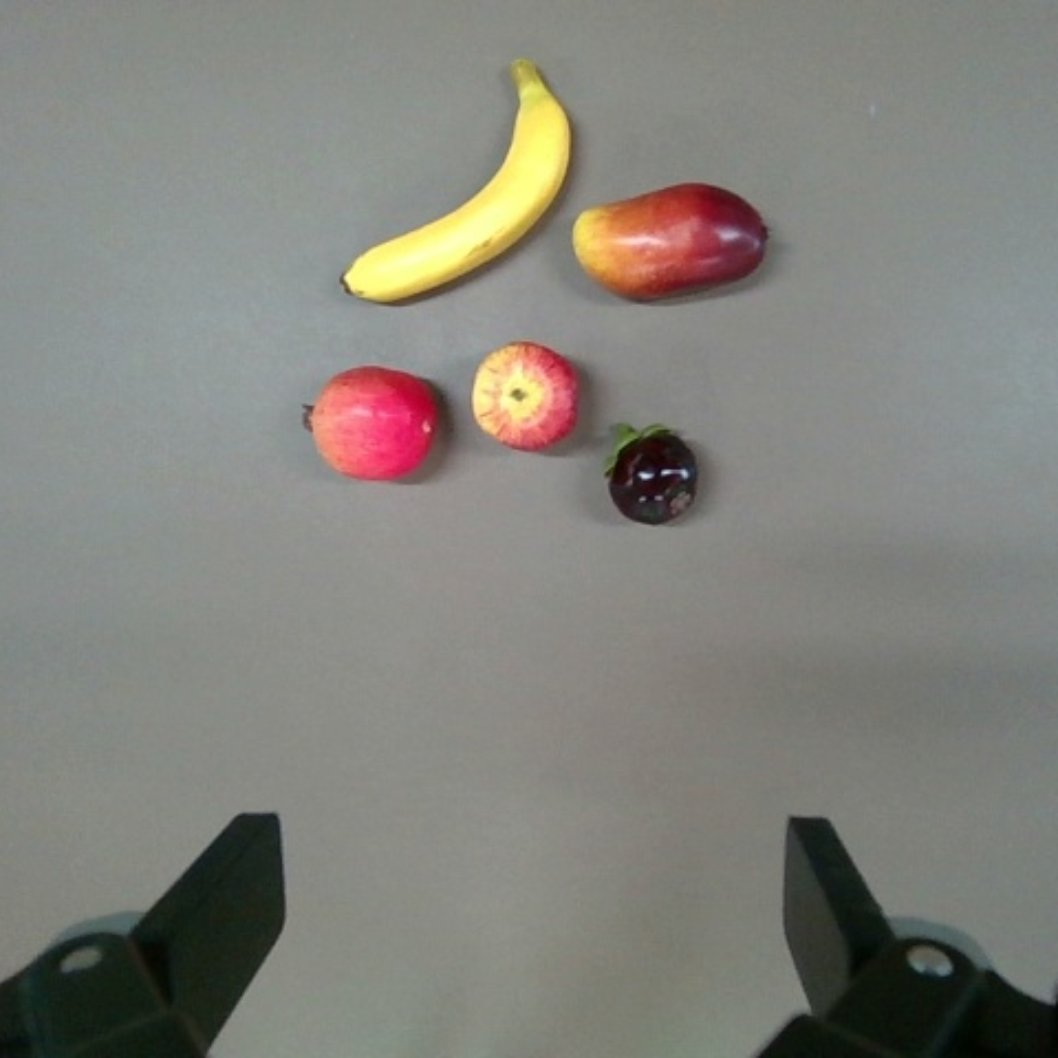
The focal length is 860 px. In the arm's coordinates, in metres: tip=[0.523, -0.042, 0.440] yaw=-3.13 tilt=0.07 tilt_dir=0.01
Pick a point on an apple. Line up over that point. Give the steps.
Apple: at (525, 395)
Going straight down, the gripper lands at: (618, 570)
Error right in the image ≈ -0.054 m
Error up in the image ≈ 0.119 m
Image right, in the arm's axes = (cos(yaw), sin(yaw)) = (cos(-3.13), sin(-3.13)) = (-1.000, -0.012)
Image up, in the arm's axes = (-sin(yaw), cos(yaw)) = (0.012, -1.000)
Move = error right × image right + error up × image up = -0.054 × (-1.000, -0.012) + 0.119 × (0.012, -1.000) = (0.055, -0.118) m
Goal = tip + move = (0.523, -0.042) + (0.055, -0.118) = (0.578, -0.160) m
Length of the move = √(0.055² + (-0.118)²) = 0.130 m
Already lined up (within 0.02 m)? 0.130 ≥ 0.02, so no
